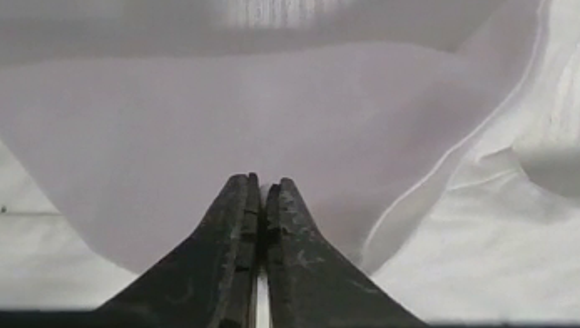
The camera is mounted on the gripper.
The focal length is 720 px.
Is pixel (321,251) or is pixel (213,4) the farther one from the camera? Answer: pixel (213,4)
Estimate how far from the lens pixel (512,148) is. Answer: 24.7 cm
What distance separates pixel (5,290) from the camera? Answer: 24.8 cm
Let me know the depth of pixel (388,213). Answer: 24.7 cm
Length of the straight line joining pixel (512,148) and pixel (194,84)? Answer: 10.9 cm
